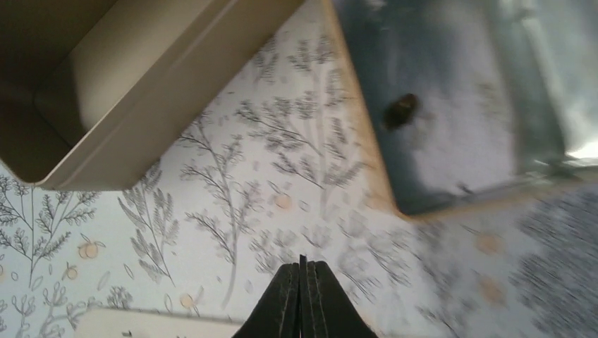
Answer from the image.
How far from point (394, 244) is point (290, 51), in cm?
13.8 cm
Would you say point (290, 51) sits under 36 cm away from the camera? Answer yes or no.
yes
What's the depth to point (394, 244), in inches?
7.2 in
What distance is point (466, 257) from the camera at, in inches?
7.0 in
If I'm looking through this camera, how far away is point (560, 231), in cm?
17.5 cm
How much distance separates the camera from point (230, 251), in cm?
19.2 cm
